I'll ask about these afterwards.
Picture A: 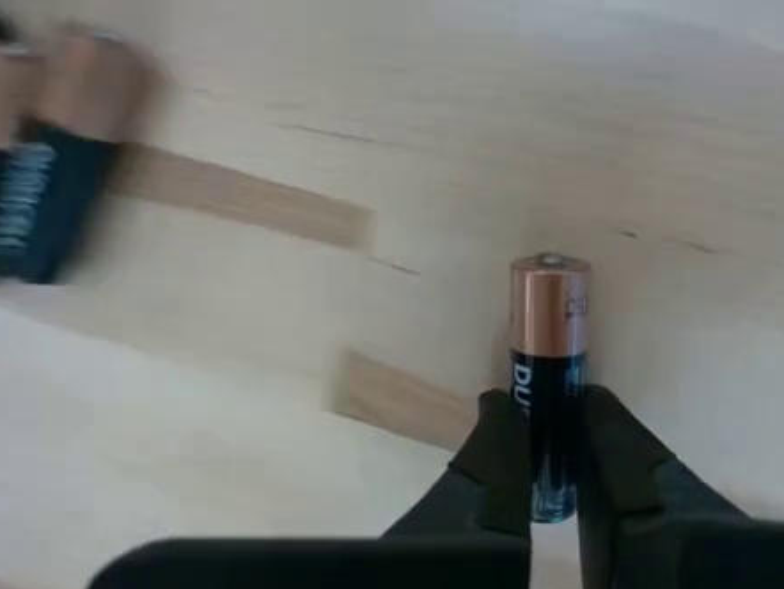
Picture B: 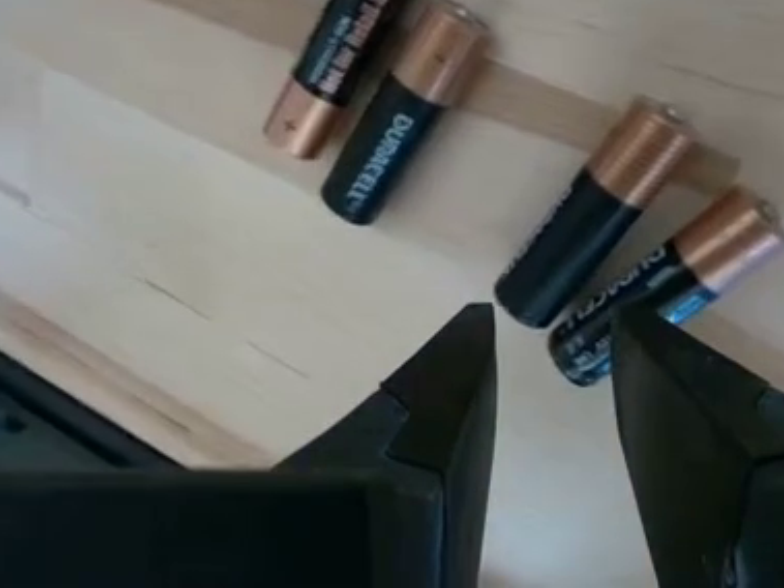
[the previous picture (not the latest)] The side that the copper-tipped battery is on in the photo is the right.
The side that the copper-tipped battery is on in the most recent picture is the right.
